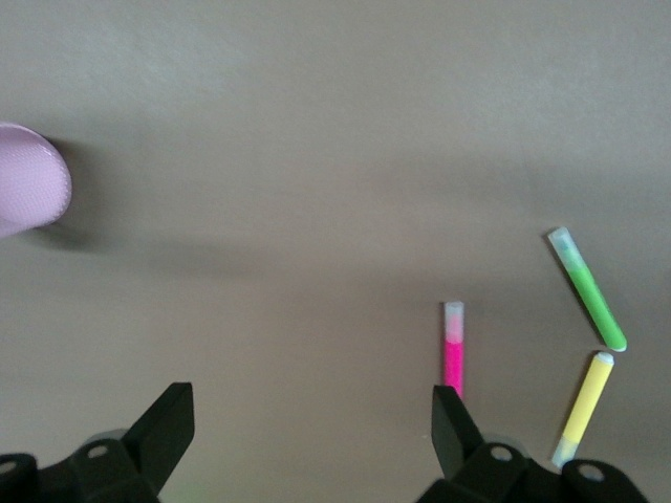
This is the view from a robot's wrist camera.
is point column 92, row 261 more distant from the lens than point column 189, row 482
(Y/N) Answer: N.
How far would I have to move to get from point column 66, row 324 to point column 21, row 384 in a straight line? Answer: Around 89 mm.
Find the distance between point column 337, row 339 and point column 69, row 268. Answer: Around 243 mm.
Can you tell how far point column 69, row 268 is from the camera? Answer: Around 351 mm.
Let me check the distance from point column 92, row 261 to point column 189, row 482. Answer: Around 258 mm.
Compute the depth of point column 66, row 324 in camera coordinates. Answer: Around 369 mm.
